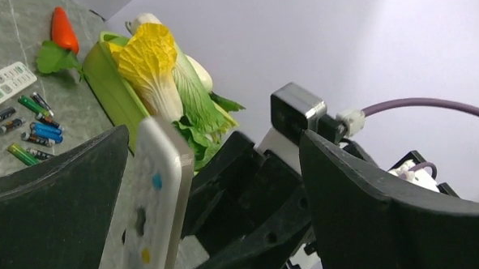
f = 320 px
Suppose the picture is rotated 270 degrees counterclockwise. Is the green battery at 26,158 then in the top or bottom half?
top
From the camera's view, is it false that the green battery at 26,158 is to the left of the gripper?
no
